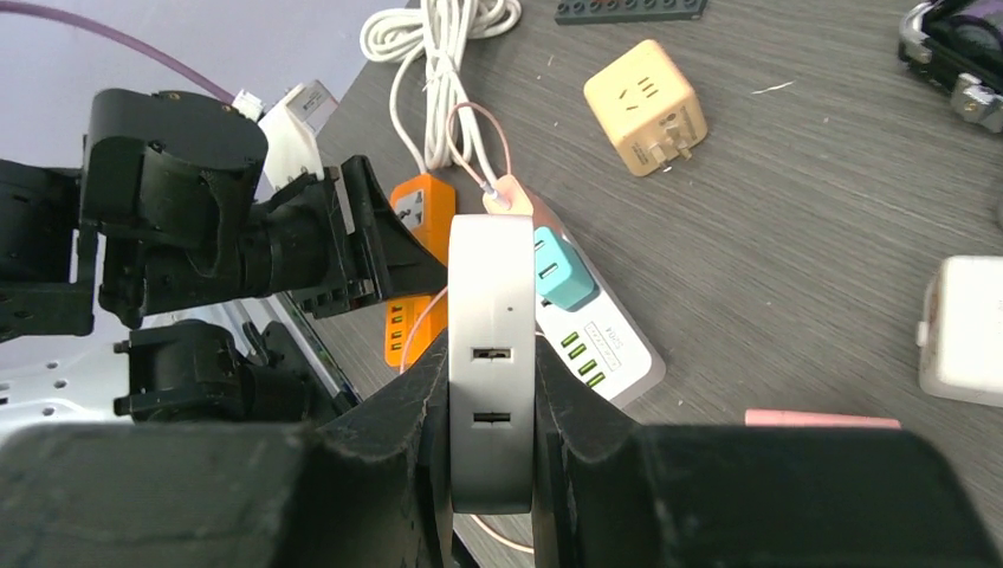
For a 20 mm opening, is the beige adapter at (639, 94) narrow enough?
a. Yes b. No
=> b.
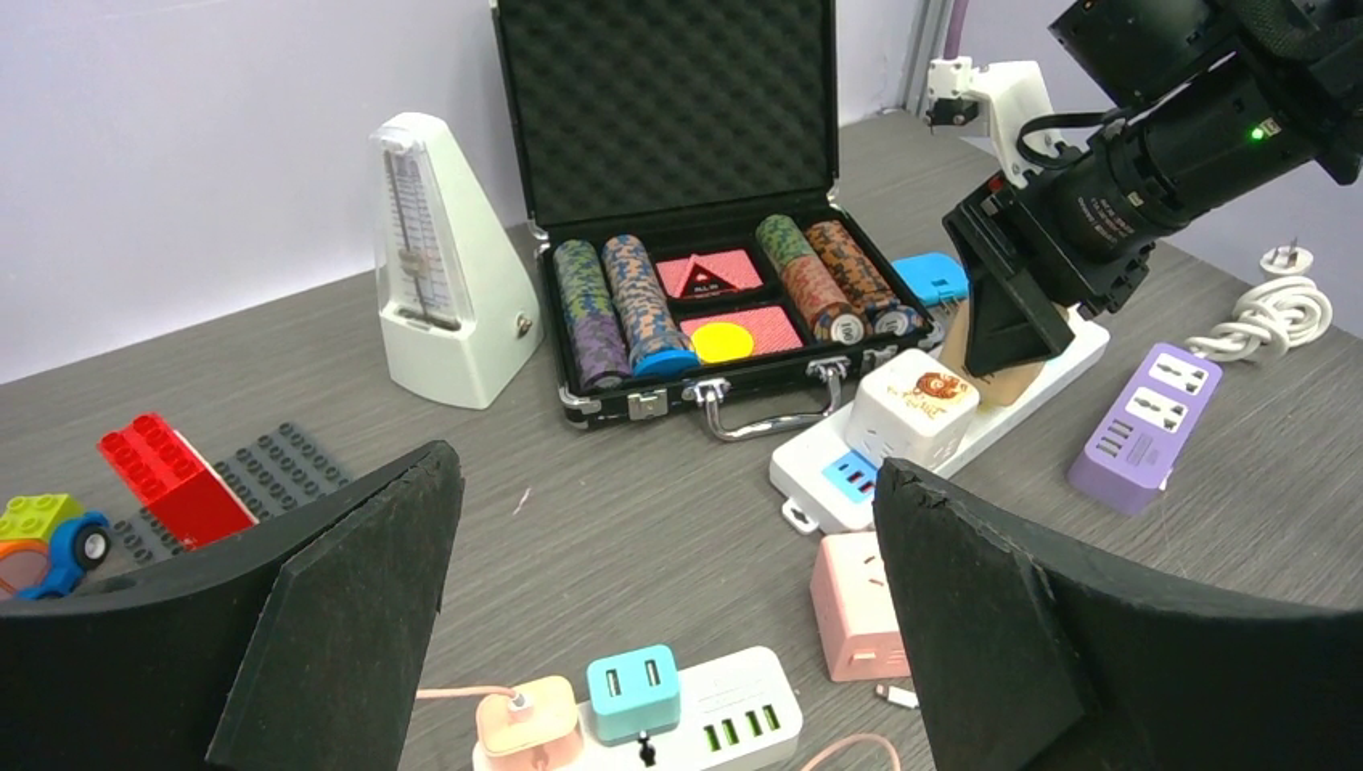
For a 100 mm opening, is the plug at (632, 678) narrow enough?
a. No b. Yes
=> b.
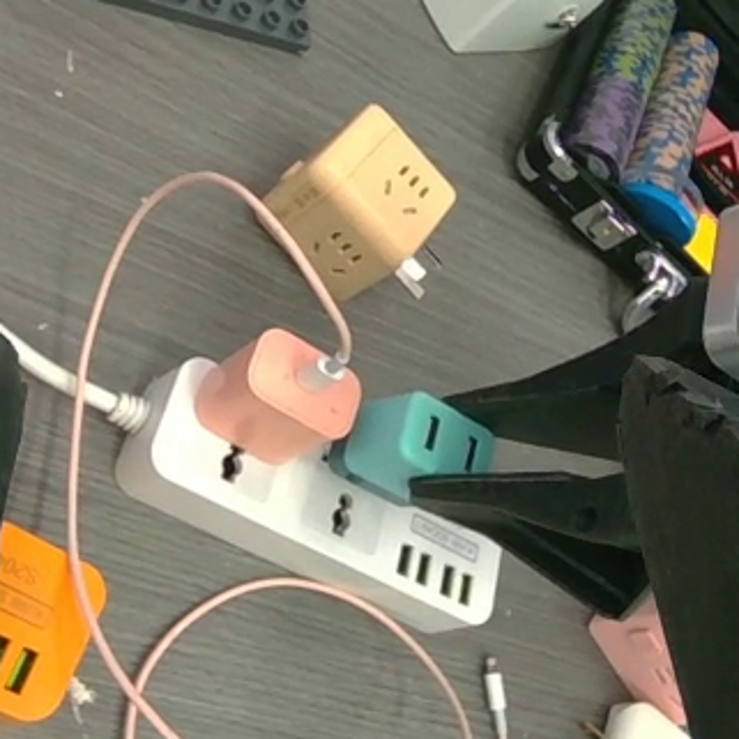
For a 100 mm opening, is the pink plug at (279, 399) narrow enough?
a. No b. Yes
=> b.
